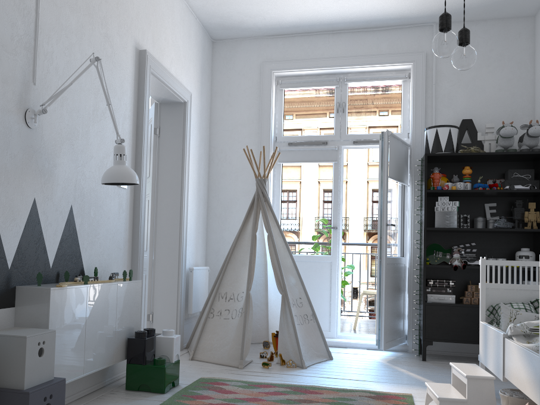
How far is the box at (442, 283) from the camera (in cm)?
440.0
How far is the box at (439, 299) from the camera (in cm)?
439.3
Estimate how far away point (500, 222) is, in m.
4.218
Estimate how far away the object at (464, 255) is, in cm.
443.7
